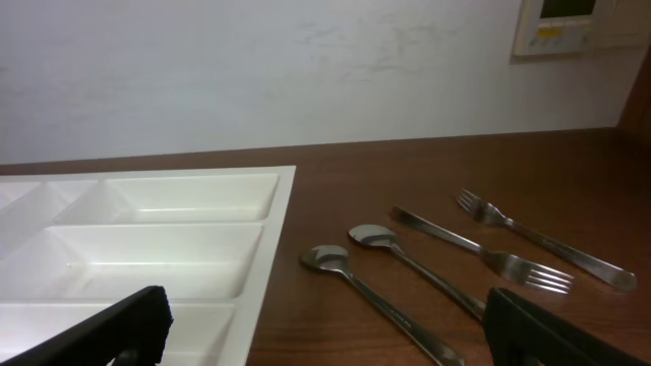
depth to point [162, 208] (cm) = 45.0
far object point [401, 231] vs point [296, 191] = point [296, 191]
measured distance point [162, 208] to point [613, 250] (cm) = 53.5
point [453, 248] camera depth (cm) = 35.7
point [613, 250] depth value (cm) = 34.0
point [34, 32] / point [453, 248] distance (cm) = 70.4
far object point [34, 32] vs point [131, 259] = point [34, 32]
